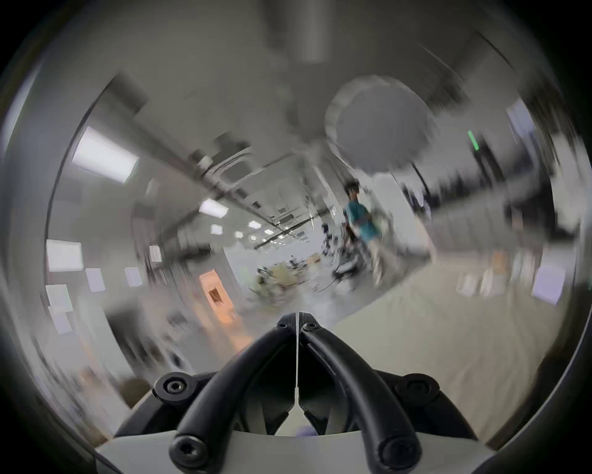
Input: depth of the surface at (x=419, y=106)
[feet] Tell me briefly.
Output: Its depth is about 2.6ft.
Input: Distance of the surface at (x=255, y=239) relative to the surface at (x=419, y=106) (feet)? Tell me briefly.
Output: 26.6ft or so.
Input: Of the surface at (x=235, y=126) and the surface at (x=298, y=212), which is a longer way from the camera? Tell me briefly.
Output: The surface at (x=298, y=212) is more distant.
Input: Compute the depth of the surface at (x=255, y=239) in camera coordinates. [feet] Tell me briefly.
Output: I'd estimate 27.4ft.
